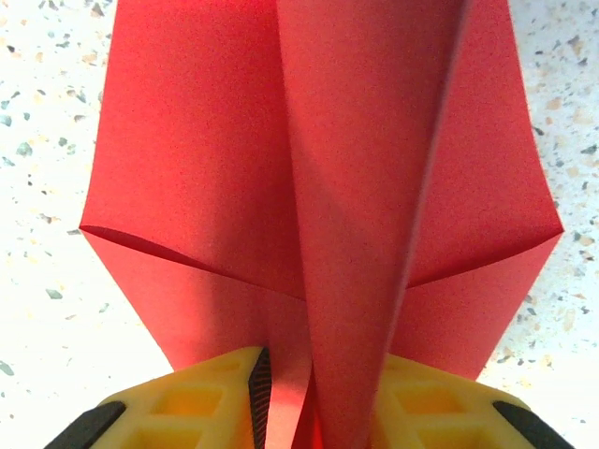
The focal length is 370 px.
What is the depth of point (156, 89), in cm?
7.8
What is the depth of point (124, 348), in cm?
9.3
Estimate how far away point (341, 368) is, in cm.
6.1
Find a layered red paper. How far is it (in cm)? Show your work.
Location: (275, 137)
Endpoints: (81, 224), (560, 224)
Size in the image = 560 - 81 = 479 px
True size ≈ 11.1 cm
Distance from the camera = focal length * true size / size in the image = 370 * 11.1 / 479 = 8.6 cm
